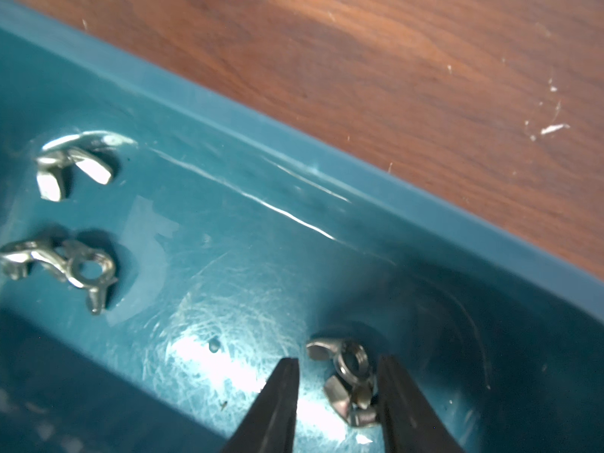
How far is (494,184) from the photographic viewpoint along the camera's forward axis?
0.101 metres

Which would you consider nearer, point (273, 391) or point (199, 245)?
point (273, 391)

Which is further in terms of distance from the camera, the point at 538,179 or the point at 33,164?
the point at 33,164

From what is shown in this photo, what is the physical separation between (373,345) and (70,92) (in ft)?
0.496

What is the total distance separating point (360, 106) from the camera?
0.112 meters

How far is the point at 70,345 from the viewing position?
0.130 m

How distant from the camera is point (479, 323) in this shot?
94mm

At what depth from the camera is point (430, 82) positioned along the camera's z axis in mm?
107

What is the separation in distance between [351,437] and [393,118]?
0.130 meters

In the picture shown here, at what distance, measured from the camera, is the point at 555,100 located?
9.8 cm

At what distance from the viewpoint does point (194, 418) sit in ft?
0.389

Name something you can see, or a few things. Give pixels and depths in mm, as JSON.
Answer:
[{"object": "silver wing nut", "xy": [348, 376], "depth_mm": 99}]

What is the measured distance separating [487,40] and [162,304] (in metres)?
0.181

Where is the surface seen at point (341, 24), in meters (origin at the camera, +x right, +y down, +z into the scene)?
(0.019, -0.085, 0.114)

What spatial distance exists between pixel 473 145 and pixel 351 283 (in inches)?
3.01

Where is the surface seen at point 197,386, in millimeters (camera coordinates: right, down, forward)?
(-46, 67, 118)

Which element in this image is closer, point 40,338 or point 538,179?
point 538,179

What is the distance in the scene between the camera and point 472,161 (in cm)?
10.3
